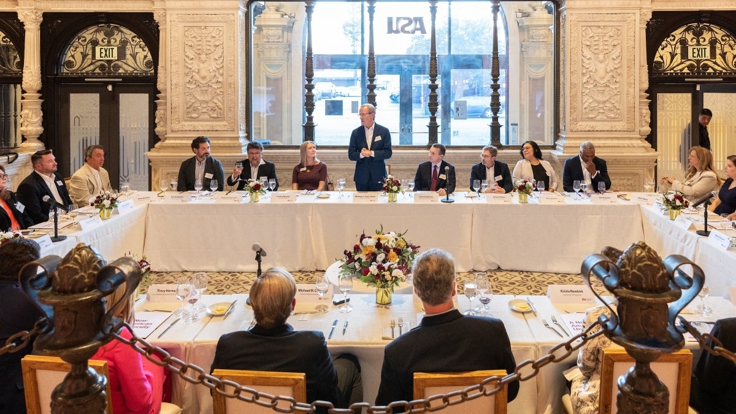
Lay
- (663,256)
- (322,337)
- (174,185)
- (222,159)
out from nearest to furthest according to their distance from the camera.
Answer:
(322,337), (663,256), (174,185), (222,159)

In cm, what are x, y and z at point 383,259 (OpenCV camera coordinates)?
(8, 27, 360)

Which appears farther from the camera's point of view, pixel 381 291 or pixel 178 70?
pixel 178 70

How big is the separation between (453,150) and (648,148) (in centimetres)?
244

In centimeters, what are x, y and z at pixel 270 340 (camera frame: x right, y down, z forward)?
(-35, 47, 243)

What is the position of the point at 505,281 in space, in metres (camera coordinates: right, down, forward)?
(1.18, 0.64, 5.91)

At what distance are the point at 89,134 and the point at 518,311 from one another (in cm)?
735

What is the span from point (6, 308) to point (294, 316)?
3.99 feet

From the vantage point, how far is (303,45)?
422 inches

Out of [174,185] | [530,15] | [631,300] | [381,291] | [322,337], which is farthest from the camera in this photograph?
[530,15]

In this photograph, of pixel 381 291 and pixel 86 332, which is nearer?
pixel 86 332

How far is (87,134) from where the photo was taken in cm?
902

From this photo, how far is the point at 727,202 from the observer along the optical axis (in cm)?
577

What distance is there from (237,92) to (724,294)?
6.14 meters

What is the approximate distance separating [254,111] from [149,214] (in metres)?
4.17

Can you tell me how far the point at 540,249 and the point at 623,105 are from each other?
337 cm

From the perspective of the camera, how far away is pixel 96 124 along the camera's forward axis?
9.02 meters

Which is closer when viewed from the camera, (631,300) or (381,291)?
(631,300)

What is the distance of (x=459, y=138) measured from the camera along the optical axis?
11.2m

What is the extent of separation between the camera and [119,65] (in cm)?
895

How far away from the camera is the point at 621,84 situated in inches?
336

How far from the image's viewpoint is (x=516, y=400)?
2.97 metres

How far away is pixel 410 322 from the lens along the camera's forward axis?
10.5ft
